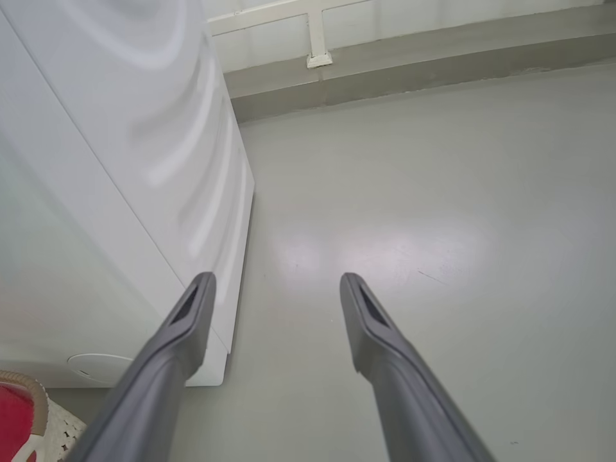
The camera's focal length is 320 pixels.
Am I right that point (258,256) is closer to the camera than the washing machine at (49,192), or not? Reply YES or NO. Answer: NO
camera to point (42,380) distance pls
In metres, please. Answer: 0.347
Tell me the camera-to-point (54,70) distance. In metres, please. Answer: 0.159
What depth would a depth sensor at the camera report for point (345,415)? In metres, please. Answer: 0.362
